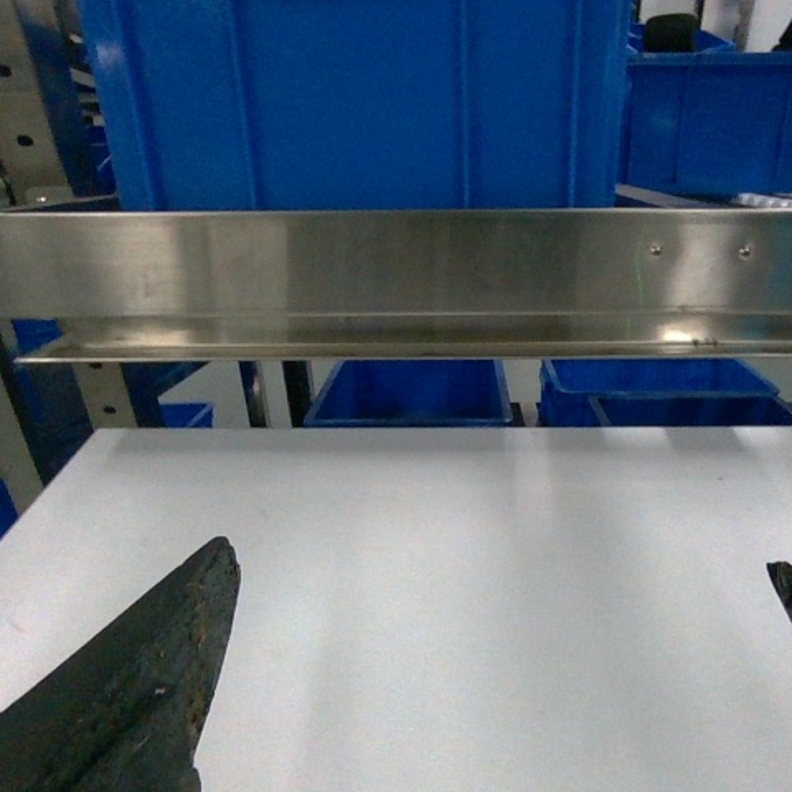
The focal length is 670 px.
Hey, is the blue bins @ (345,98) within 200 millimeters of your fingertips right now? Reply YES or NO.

NO

